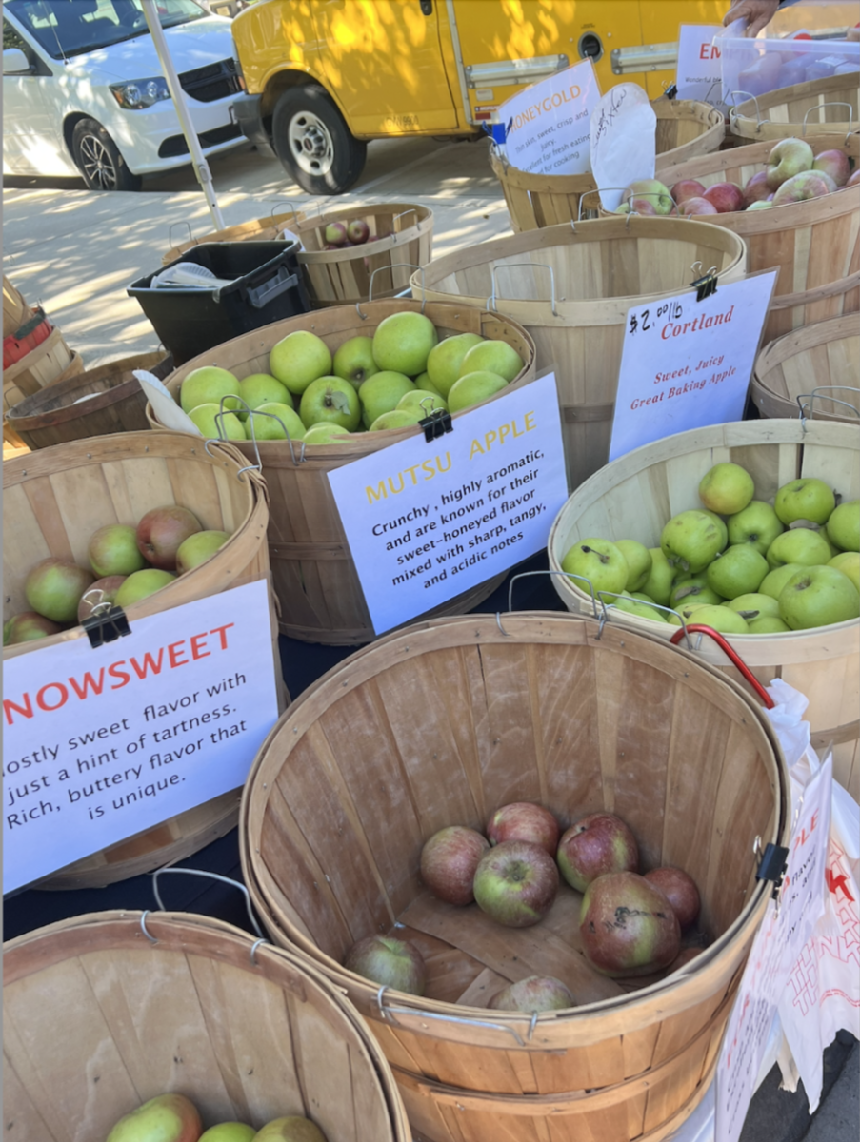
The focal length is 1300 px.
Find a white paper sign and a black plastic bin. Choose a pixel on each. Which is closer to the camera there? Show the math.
White paper sign: at (454, 503), depth ~ 138.3 cm
Black plastic bin: at (230, 303), depth ~ 175.2 cm
Comparison: 138.3 < 175.2
Answer: white paper sign
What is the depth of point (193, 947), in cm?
106.5
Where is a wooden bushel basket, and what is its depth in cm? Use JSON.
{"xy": [306, 481], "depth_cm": 139.2}
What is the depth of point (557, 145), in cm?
223.0
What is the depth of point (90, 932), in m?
1.075
